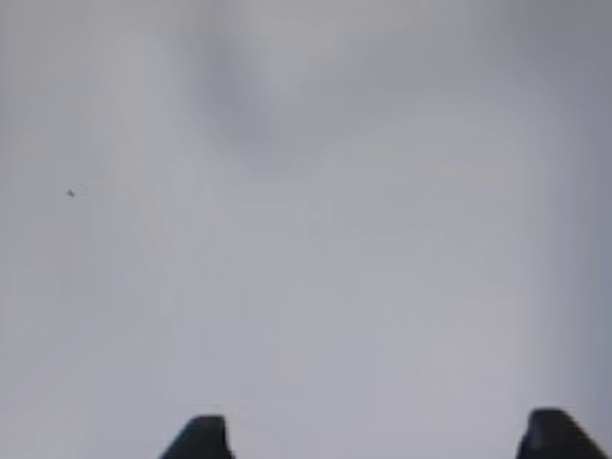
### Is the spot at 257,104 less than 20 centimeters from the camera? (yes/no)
No.

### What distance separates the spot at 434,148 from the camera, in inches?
11 inches.

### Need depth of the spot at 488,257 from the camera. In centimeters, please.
29 centimeters.

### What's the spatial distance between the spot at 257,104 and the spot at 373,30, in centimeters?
4 centimeters.

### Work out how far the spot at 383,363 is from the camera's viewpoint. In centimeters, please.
30 centimeters.

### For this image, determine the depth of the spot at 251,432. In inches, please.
12 inches.

